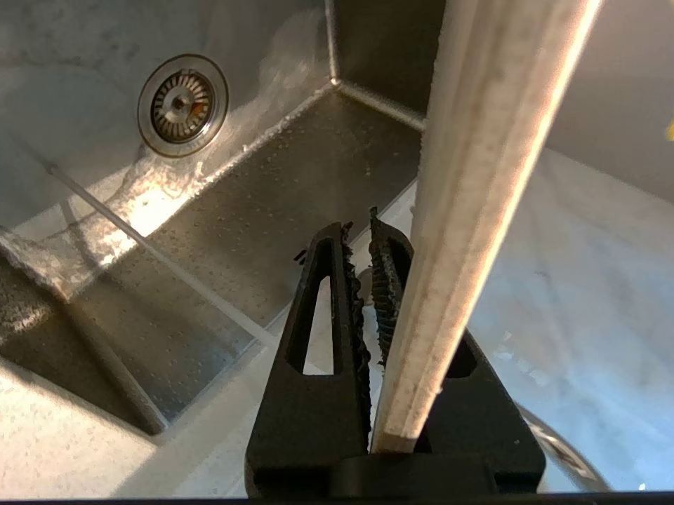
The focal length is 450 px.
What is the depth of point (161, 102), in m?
0.471
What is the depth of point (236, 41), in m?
0.501
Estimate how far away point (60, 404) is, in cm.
28.4
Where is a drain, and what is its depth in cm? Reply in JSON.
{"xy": [181, 109], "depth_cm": 49.6}
